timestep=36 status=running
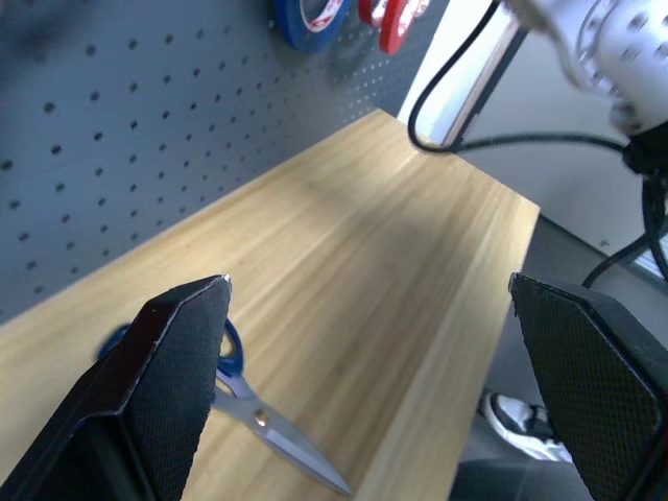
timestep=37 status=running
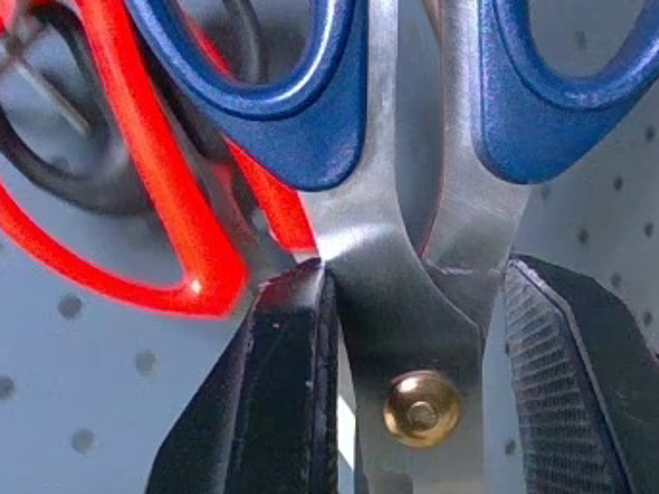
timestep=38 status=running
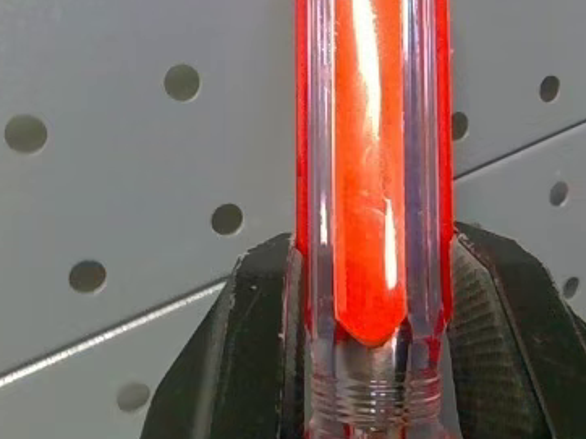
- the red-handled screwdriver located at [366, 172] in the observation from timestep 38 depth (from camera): 0.09 m
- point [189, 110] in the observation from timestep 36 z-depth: 0.29 m
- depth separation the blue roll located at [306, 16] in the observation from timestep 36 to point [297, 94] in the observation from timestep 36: 0.10 m
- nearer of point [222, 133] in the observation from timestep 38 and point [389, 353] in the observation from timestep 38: point [389, 353] in the observation from timestep 38
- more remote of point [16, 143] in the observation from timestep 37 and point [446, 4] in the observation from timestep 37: point [16, 143] in the observation from timestep 37
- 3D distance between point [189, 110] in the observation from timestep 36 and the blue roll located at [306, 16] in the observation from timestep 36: 0.12 m
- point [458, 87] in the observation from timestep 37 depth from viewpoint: 0.09 m
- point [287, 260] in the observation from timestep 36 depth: 0.37 m
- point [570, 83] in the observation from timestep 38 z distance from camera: 0.13 m
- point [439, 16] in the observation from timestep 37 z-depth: 0.09 m
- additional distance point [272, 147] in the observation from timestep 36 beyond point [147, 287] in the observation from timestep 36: 0.12 m
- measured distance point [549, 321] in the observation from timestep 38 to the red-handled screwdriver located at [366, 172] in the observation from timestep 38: 0.03 m
